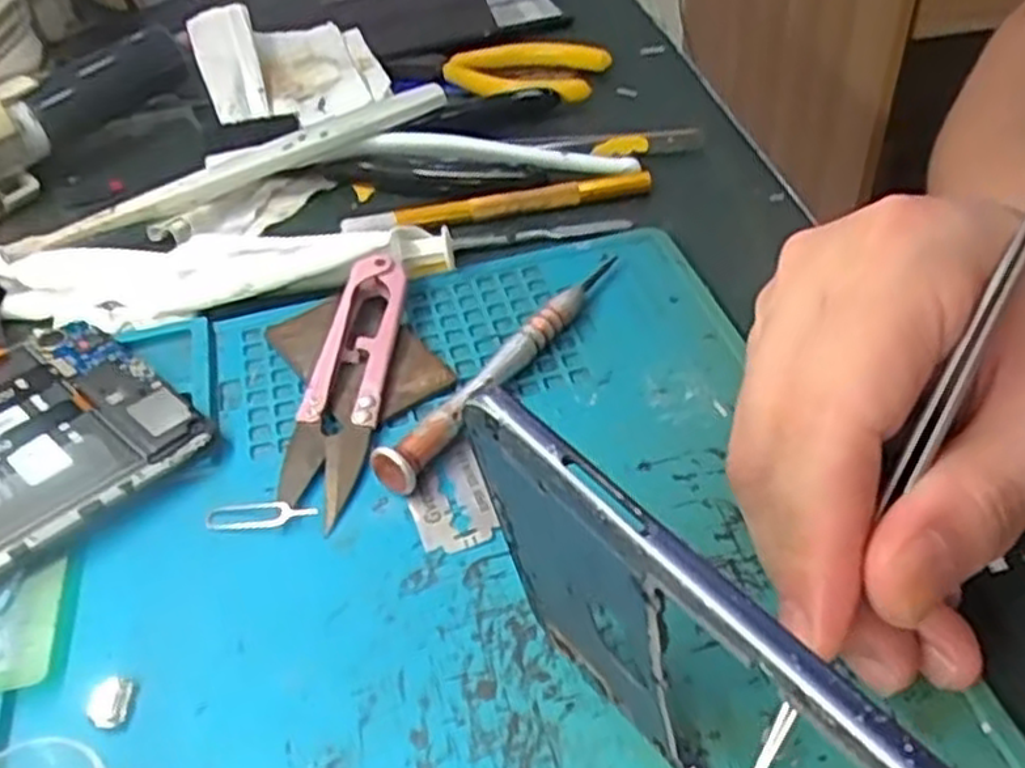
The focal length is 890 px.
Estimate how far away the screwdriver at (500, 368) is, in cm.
26.6
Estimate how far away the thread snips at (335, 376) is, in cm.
26.0
